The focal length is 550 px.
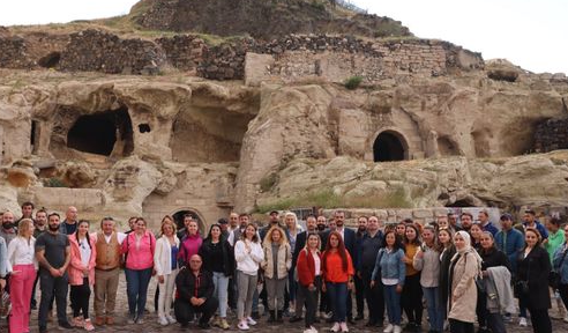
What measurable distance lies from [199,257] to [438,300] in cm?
311

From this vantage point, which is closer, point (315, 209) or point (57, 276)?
point (57, 276)

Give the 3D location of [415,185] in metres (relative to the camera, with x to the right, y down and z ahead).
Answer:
(3.23, 0.47, 13.53)

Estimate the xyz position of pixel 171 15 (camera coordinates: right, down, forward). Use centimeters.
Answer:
(-680, -910, 3274)

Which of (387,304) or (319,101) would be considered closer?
(387,304)

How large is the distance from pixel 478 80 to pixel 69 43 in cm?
1798

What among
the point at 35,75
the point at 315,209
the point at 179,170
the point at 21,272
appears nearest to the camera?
the point at 21,272

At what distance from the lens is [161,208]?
691 inches

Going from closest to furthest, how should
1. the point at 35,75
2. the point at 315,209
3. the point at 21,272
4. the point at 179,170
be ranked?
the point at 21,272, the point at 315,209, the point at 179,170, the point at 35,75

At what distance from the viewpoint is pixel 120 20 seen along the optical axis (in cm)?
3499

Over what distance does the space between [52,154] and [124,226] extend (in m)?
5.40

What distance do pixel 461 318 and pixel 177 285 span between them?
11.7ft

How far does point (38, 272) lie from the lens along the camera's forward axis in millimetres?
7295

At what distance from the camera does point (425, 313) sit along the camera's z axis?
8.40 metres

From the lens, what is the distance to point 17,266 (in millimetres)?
6859

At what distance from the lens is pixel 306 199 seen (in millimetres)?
13646

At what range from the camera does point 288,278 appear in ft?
26.3

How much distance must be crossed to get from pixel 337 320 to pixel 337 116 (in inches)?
449

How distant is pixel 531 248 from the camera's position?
631 centimetres

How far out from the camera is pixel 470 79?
69.7 ft

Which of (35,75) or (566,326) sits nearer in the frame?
(566,326)

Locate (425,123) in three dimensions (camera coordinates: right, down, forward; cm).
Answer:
(483, -148, 1875)

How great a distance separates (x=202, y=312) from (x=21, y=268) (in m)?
2.39
